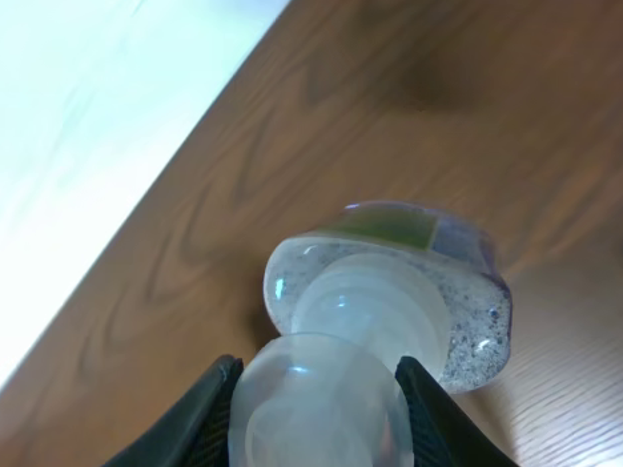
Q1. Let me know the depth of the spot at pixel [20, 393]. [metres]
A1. 0.723m

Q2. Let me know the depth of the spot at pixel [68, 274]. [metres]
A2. 0.593m

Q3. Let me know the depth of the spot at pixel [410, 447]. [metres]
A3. 0.082m

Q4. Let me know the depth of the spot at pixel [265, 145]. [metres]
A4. 0.465m

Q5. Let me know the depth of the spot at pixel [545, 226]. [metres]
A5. 0.344m

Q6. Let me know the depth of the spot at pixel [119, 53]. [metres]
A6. 0.361m

